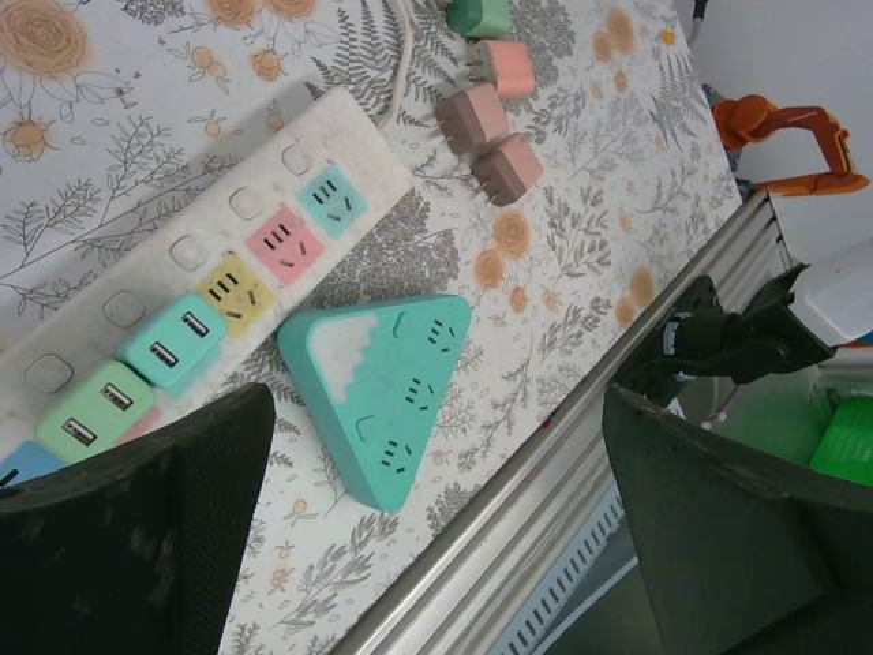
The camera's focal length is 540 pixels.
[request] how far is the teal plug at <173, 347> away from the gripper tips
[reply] 0.136m
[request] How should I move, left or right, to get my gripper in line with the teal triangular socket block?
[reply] left
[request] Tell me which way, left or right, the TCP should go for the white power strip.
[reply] left
